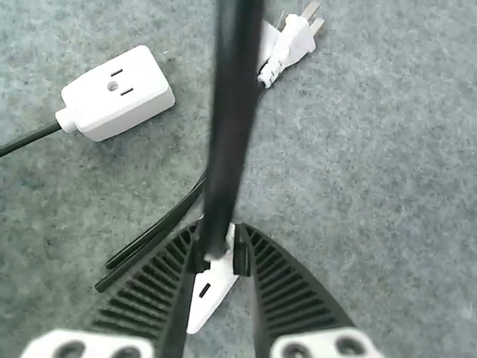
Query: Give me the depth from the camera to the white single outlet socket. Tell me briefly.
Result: That's 16.2 cm.
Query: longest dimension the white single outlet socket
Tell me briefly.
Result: Roughly 5.5 cm.
